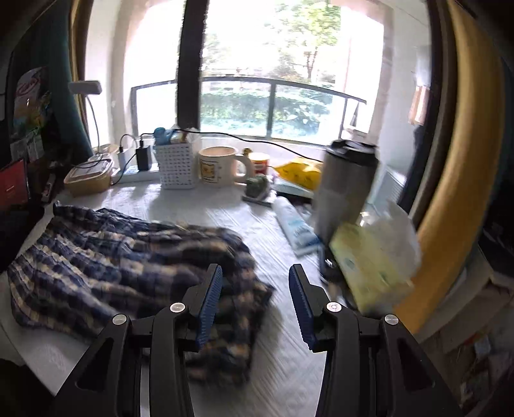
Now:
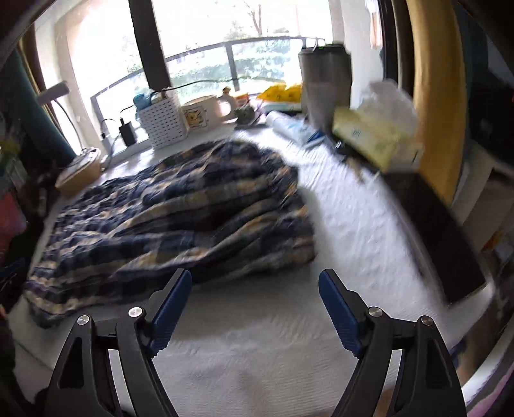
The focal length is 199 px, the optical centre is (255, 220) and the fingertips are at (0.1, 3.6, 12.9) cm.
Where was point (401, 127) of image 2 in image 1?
[400, 268]
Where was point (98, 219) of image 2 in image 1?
[83, 256]
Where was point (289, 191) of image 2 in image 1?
[242, 323]
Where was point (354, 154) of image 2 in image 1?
[340, 279]
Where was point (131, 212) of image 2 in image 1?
[112, 273]
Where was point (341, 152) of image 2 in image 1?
[327, 275]
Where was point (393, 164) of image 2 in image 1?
[370, 308]
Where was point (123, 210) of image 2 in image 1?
[106, 262]
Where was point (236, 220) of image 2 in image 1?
[198, 340]
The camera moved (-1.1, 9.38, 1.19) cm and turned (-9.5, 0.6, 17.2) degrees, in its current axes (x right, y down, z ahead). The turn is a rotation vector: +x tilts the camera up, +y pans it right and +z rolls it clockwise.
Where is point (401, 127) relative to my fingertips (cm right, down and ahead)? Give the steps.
Same point in image 1: (400, 268)
Lens distortion: too large to triangulate
Depth ≈ 17.4 cm
Right of the camera ≈ 18.1 cm
Down from the camera ≈ -11.5 cm
From the fingertips = (right, down, depth) − fingertips = (18.1, -11.5, 17.4) − (0.1, 3.6, 12.9) = (18.0, -15.1, 4.5) cm
Is that point where the fingertips would close? no
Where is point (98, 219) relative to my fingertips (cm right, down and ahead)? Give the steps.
Same point in image 1: (83, 256)
Lens distortion: too large to triangulate
Depth ≈ 22.7 cm
Right of the camera ≈ -23.4 cm
Down from the camera ≈ -0.1 cm
From the fingertips = (right, down, depth) − fingertips = (-23.4, -0.1, 22.7) − (0.1, 3.6, 12.9) = (-23.5, -3.7, 9.8) cm
Is that point where the fingertips would close? no
